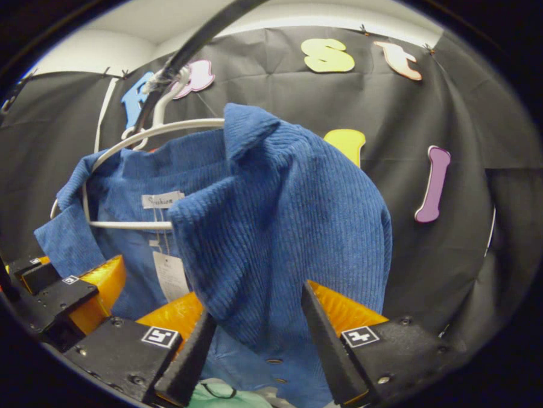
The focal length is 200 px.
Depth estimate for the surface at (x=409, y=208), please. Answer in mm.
467 mm
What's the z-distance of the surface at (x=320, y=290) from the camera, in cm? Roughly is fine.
11 cm
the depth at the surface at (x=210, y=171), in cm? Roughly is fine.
15 cm
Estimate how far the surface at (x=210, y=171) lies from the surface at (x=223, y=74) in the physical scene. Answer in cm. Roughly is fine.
70 cm
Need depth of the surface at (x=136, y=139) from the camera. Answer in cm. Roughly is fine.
14 cm
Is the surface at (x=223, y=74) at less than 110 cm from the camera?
yes
